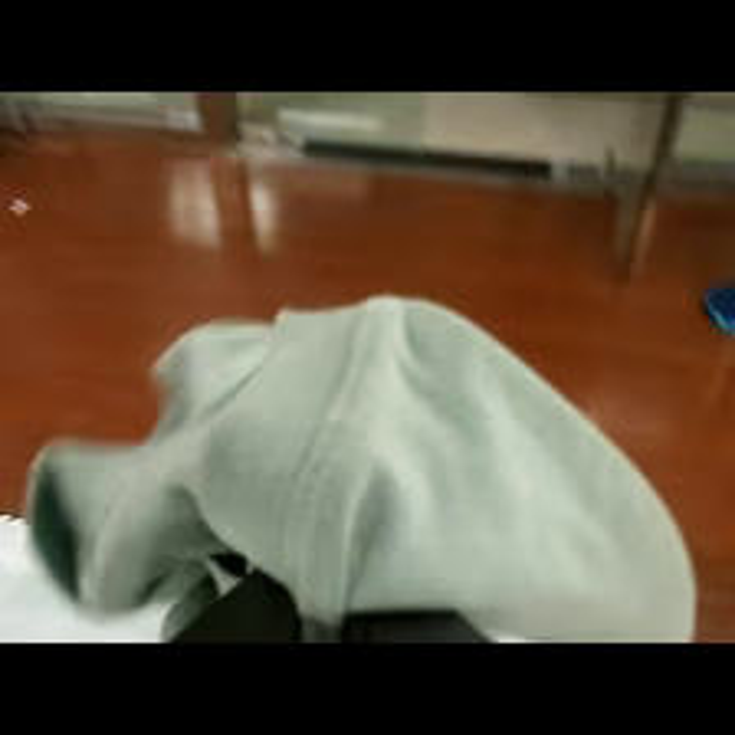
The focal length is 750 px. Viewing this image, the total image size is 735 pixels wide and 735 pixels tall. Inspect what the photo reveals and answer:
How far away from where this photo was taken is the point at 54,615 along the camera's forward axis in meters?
0.760
